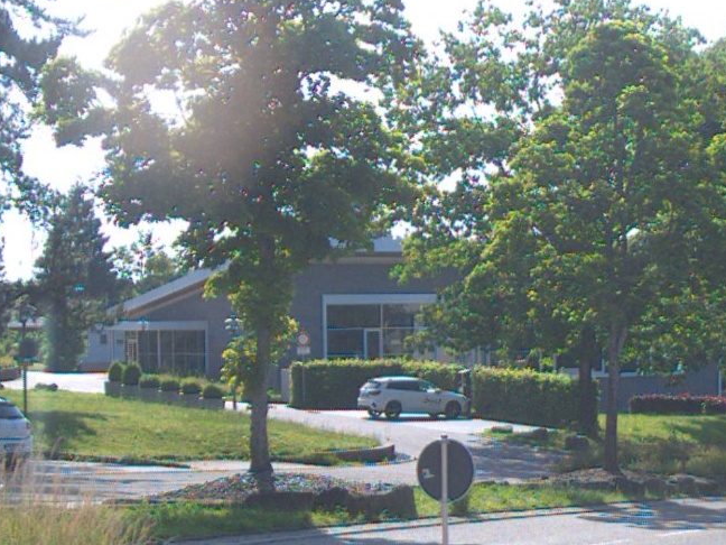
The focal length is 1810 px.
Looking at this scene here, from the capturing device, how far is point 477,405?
74.2 m

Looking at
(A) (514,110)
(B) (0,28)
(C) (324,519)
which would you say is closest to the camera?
(C) (324,519)

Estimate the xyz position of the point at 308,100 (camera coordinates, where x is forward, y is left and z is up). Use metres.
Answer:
(27.77, 0.80, 2.47)

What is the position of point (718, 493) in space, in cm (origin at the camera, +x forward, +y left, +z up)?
(4271, -852, -505)

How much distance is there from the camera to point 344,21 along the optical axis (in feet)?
101

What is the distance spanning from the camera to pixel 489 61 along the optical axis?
60.9 m

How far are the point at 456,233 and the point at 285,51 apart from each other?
30196 mm

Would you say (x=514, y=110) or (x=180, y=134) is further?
(x=514, y=110)

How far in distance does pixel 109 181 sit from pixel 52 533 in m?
22.1

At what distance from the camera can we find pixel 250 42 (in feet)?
99.2

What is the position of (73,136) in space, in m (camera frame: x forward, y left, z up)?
(28.75, 4.49, 2.00)

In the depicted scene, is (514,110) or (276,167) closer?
(276,167)

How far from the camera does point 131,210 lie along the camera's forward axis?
2721 cm

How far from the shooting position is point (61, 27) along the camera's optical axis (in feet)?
193

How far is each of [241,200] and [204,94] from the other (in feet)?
5.39

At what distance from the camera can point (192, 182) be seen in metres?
27.7

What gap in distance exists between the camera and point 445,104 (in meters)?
60.4

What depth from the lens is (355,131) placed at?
31.0 meters

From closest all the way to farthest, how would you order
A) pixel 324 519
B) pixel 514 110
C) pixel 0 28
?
pixel 324 519 → pixel 0 28 → pixel 514 110

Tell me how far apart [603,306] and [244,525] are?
16.4 metres

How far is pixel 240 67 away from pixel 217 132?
45.9 inches

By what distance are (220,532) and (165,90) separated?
9356mm
